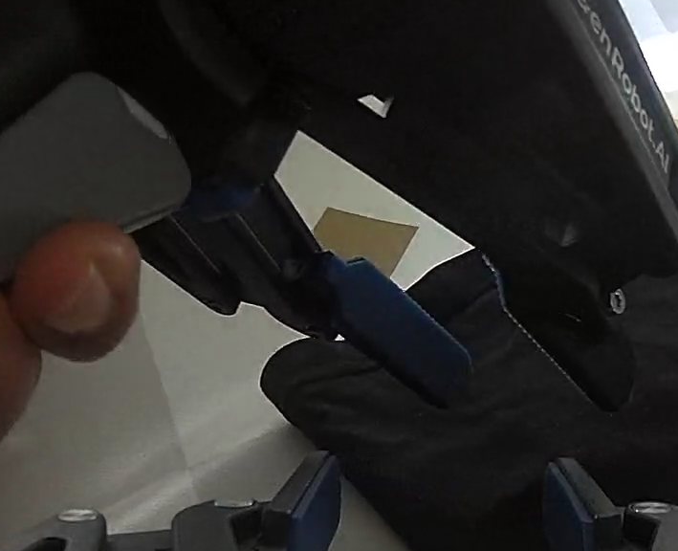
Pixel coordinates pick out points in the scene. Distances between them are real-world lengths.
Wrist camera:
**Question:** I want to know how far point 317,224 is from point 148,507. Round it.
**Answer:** I get 15 cm.

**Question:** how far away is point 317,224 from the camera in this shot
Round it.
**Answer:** Close to 32 cm.

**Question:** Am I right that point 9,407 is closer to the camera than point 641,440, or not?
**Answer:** Yes.

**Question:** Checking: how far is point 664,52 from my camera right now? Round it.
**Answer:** Somewhere near 42 cm.

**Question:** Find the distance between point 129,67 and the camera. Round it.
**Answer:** Its depth is about 9 cm.

